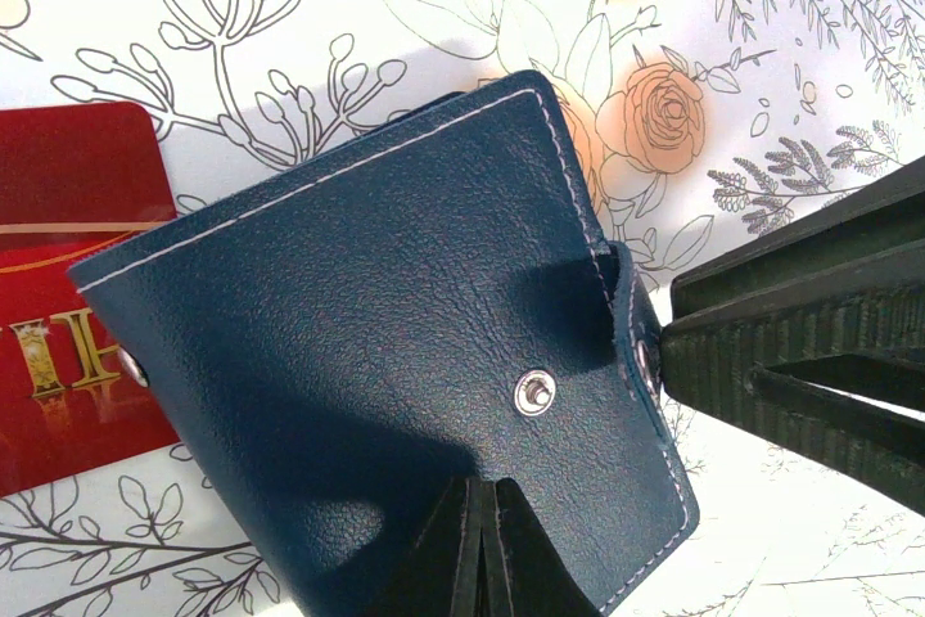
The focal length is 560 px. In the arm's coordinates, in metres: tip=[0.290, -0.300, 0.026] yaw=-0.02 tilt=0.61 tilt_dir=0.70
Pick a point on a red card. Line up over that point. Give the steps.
Red card: pixel (16, 320)
Where the gripper would land: (440, 474)
Error right in the picture ≈ -0.067 m
Error up in the picture ≈ 0.035 m
Picture right, in the arm's axes = (cos(yaw), sin(yaw)) = (cos(-0.02), sin(-0.02)) = (1.000, -0.020)
Picture up, in the arm's axes = (-sin(yaw), cos(yaw)) = (0.020, 1.000)
Move = error right × picture right + error up × picture up = -0.067 × (1.000, -0.020) + 0.035 × (0.020, 1.000) = (-0.066, 0.036) m
New position = tip + move = (0.290, -0.300) + (-0.066, 0.036) = (0.224, -0.264) m
Distance to move = √((-0.066)² + 0.036²) = 0.075 m
Lined up before moving (within 0.02 m)? 0.075 ≥ 0.02, so no
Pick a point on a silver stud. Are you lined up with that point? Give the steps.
Silver stud: pixel (535, 391)
Where the gripper would land: (440, 474)
Error right in the picture ≈ 0.012 m
Error up in the picture ≈ 0.019 m
Picture right, in the arm's axes = (cos(yaw), sin(yaw)) = (cos(-0.02), sin(-0.02)) = (1.000, -0.020)
Picture up, in the arm's axes = (-sin(yaw), cos(yaw)) = (0.020, 1.000)
Move = error right × picture right + error up × picture up = 0.012 × (1.000, -0.020) + 0.019 × (0.020, 1.000) = (0.012, 0.019) m
New position = tip + move = (0.290, -0.300) + (0.012, 0.019) = (0.302, -0.281) m
Distance to move = √(0.012² + 0.019²) = 0.022 m
Lined up (within 0.02 m)? 0.022 ≥ 0.02, so no
